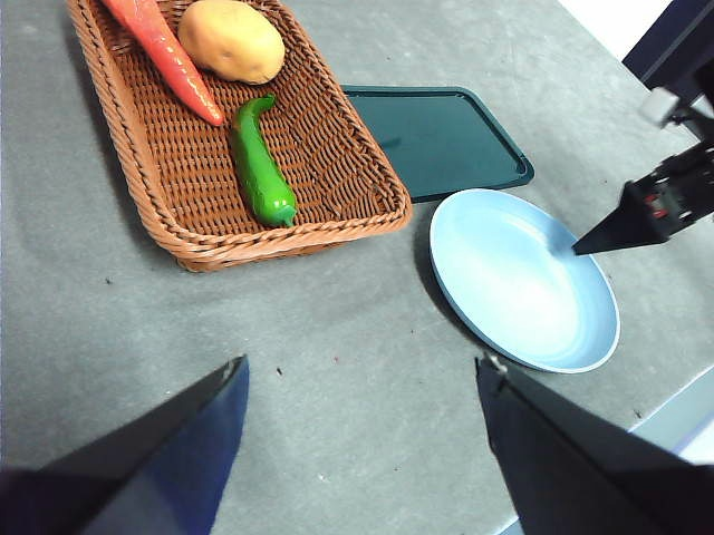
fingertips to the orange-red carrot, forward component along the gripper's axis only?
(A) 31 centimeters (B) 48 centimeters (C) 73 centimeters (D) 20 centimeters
A
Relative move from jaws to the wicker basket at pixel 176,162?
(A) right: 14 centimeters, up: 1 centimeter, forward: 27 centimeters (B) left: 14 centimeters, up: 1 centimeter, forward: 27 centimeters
B
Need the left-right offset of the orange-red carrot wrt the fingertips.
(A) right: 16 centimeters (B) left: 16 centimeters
B
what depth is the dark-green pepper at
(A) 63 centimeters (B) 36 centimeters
B
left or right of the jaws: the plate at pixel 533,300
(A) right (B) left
A
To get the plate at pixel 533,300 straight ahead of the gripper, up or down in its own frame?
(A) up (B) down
B
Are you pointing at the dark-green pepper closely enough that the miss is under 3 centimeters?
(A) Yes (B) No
B
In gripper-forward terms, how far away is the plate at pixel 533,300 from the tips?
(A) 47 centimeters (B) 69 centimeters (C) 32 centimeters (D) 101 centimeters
C
